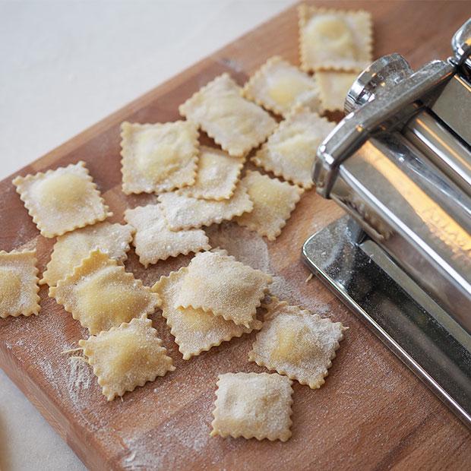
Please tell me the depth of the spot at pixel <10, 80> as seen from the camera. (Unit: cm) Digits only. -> 76.1
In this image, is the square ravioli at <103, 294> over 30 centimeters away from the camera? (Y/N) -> Y.
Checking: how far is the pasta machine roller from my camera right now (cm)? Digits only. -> 50.9
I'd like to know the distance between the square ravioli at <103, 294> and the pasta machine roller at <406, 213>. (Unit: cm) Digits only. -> 17.8
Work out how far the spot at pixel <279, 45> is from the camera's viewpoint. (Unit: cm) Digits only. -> 71.1
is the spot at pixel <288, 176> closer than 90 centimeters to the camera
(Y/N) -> Y.
